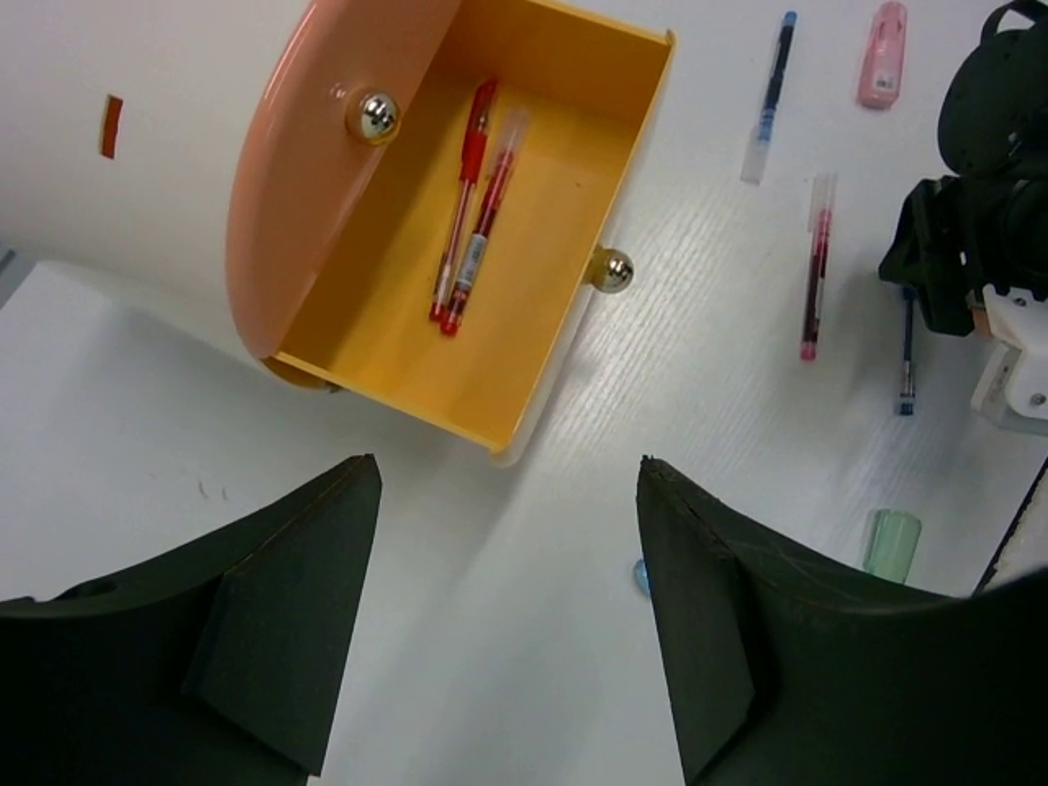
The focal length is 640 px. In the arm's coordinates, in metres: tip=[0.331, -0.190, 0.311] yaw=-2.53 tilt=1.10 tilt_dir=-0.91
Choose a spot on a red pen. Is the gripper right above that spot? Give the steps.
Red pen: at (518, 121)
Where the gripper would land: (555, 517)
Error right in the picture ≈ -0.014 m
Error up in the picture ≈ 0.227 m
Picture right, in the arm's axes = (cos(yaw), sin(yaw)) = (cos(-2.53), sin(-2.53)) = (-0.819, -0.574)
Picture up, in the arm's axes = (-sin(yaw), cos(yaw)) = (0.574, -0.819)
Move = error right · picture right + error up · picture up = -0.014 · (-0.819, -0.574) + 0.227 · (0.574, -0.819) = (0.142, -0.178) m
New position = tip + move = (0.331, -0.190) + (0.142, -0.178) = (0.473, -0.368) m
Length of the move = √(0.142² + (-0.178)²) = 0.228 m
Lined up (within 0.02 m)? 0.228 ≥ 0.02, so no
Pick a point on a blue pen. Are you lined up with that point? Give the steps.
Blue pen: at (762, 131)
Where the gripper would land: (555, 517)
Error right in the picture ≈ 0.161 m
Error up in the picture ≈ 0.283 m
Picture right, in the arm's axes = (cos(yaw), sin(yaw)) = (cos(-2.53), sin(-2.53)) = (-0.819, -0.574)
Picture up, in the arm's axes = (-sin(yaw), cos(yaw)) = (0.574, -0.819)
Move = error right · picture right + error up · picture up = 0.161 · (-0.819, -0.574) + 0.283 · (0.574, -0.819) = (0.031, -0.324) m
New position = tip + move = (0.331, -0.190) + (0.031, -0.324) = (0.362, -0.514) m
Length of the move = √(0.031² + (-0.324)²) = 0.325 m
Lined up (within 0.02 m)? 0.325 ≥ 0.02, so no
